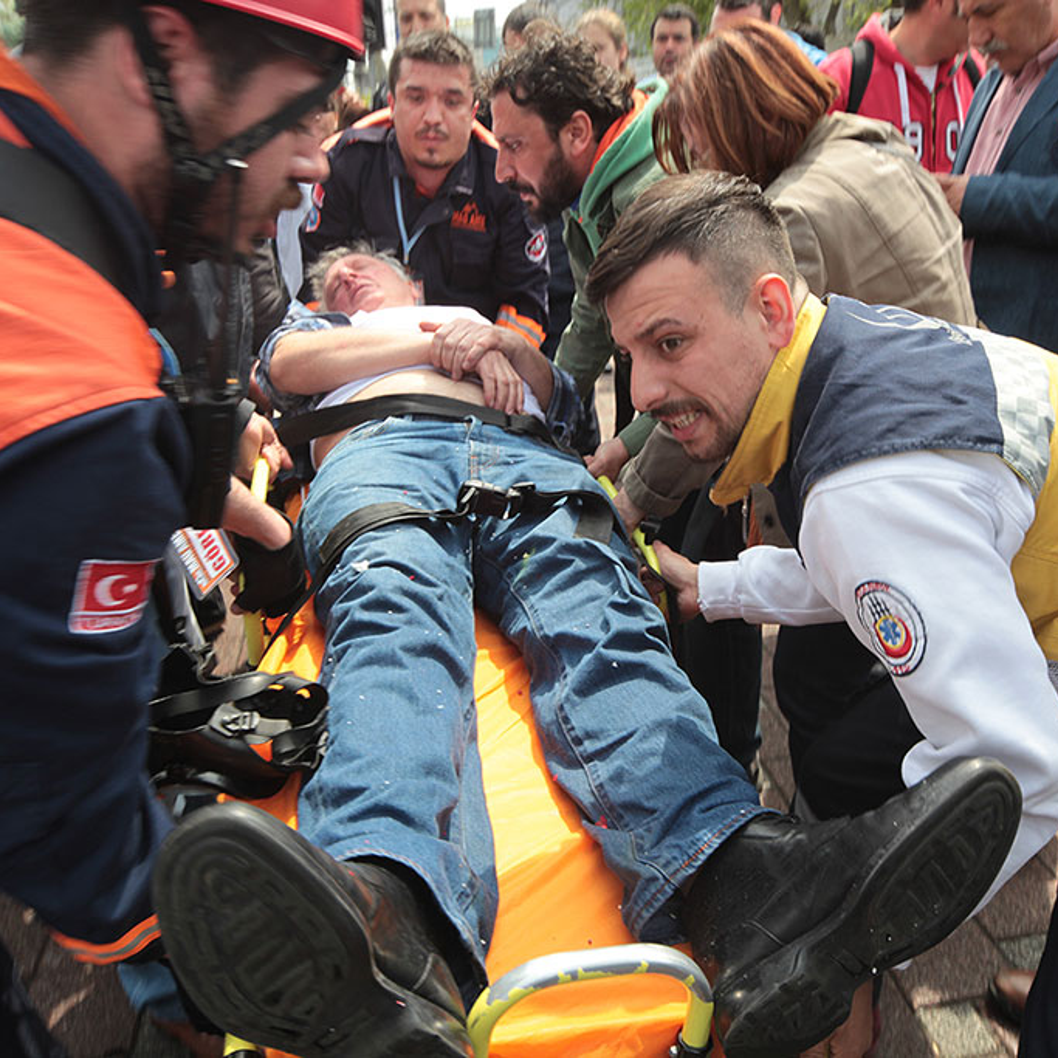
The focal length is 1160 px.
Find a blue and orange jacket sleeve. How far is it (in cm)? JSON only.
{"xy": [48, 669], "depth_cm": 78.9}
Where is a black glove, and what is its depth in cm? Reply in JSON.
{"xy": [271, 575], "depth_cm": 160.2}
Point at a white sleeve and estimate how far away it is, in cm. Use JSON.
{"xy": [948, 617], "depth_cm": 97.4}
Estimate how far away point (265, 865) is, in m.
0.879
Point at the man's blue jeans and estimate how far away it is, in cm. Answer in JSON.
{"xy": [432, 665], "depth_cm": 135.6}
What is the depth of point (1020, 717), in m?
0.986
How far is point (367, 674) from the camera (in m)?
1.313
